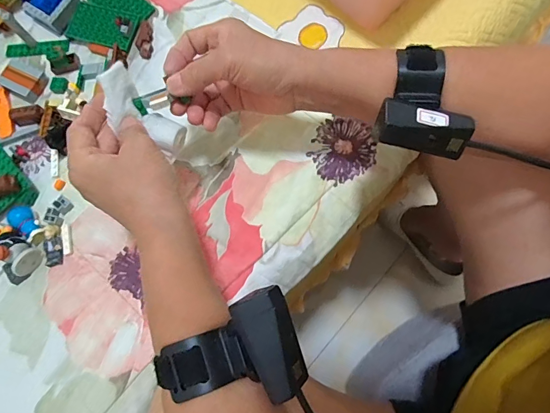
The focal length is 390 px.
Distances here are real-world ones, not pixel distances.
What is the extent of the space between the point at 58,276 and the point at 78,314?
0.046 m

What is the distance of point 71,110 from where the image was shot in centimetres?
44.4

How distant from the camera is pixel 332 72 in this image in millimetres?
313

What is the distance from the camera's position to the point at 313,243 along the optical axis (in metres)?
0.412

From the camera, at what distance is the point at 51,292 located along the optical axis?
397mm

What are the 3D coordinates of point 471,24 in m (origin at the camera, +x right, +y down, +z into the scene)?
(0.227, -0.210, 0.464)

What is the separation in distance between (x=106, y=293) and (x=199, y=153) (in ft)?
0.562

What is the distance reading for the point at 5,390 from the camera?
1.211 feet

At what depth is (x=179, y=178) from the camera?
0.419m

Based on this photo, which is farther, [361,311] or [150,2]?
[361,311]

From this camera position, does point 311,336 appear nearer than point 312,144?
No

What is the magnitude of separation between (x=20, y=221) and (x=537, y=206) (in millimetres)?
515

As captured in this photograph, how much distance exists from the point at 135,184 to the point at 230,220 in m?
0.148

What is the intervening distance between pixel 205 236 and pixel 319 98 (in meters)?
0.175

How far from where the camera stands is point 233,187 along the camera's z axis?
415mm

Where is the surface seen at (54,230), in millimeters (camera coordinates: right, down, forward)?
(-230, 26, 409)

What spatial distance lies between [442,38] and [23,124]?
493 millimetres

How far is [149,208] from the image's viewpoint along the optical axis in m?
0.265

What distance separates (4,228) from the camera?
1.311 ft

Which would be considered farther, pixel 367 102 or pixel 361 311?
pixel 361 311

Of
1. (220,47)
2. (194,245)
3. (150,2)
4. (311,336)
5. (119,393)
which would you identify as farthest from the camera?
(311,336)

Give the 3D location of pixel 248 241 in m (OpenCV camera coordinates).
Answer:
(-0.027, 0.035, 0.398)

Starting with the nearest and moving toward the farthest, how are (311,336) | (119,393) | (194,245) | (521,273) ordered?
(194,245) < (119,393) < (521,273) < (311,336)
